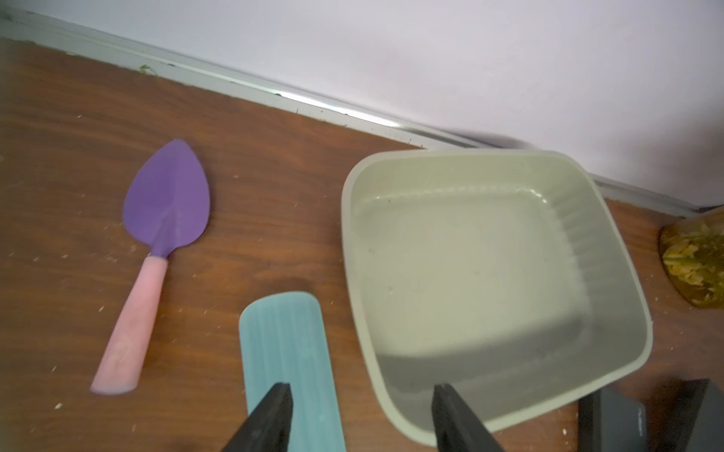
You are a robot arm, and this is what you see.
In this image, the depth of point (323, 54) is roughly 12.1 inches.
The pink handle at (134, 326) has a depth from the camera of 8.0 inches.
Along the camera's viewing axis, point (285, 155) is 12.4 inches out.
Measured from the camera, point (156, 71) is 12.0 inches away.
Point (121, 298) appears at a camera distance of 9.1 inches.
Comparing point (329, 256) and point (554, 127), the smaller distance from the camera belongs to point (329, 256).
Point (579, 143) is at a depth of 15.8 inches.
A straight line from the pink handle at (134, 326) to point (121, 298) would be 2.0 inches long.
